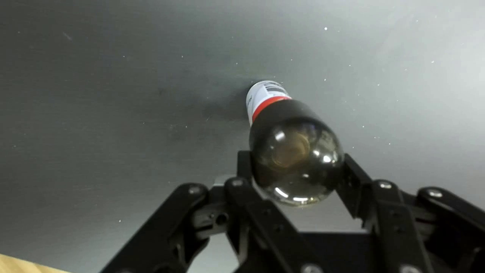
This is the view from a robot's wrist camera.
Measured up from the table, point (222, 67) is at 0 mm.
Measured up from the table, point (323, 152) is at 217 mm.
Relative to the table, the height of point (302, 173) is 222 mm.
